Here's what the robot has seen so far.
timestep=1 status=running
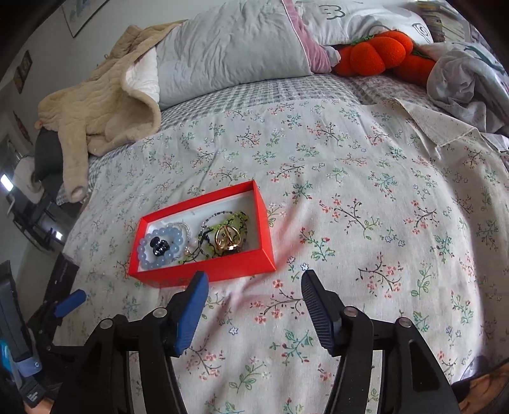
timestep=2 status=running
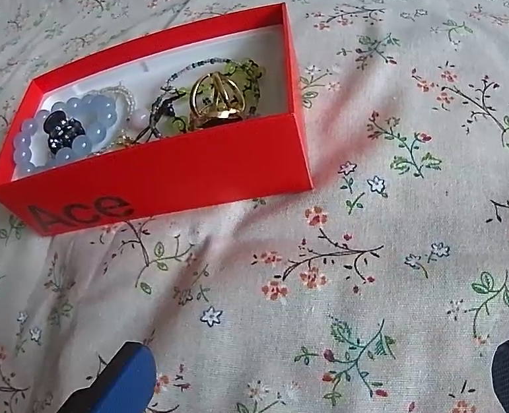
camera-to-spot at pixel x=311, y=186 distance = 208mm.
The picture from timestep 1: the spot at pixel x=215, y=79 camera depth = 546mm.
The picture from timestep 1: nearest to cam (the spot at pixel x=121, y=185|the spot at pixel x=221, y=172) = The spot at pixel x=221, y=172.
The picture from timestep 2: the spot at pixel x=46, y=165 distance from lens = 211mm.
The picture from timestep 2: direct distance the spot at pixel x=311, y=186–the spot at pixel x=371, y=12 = 166mm.
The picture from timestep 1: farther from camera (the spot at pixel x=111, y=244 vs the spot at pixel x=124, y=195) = The spot at pixel x=124, y=195.
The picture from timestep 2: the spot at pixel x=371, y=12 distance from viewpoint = 279mm.
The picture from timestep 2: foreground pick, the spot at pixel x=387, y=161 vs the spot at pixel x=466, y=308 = The spot at pixel x=466, y=308.
